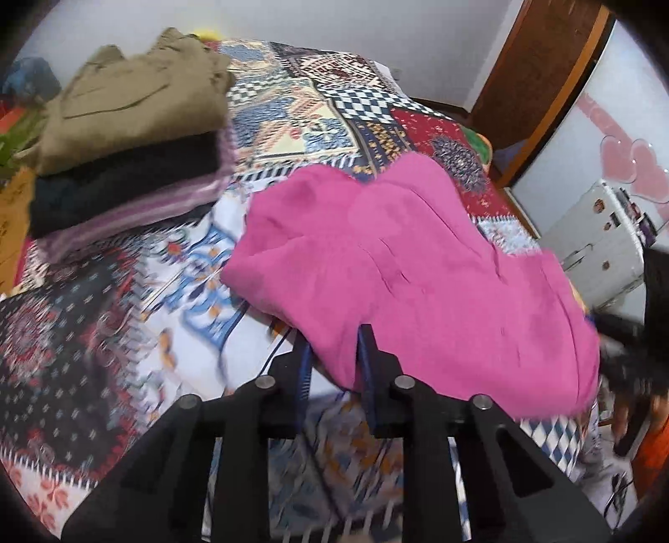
The spot at x=214, y=396 appears at a camera distance of 4.7 inches.
The spot at x=267, y=59 appears at a camera distance of 17.1 inches.
The spot at x=229, y=475 appears at a camera distance of 1.6 inches.
The spot at x=435, y=195 appears at a camera distance of 6.9 inches.
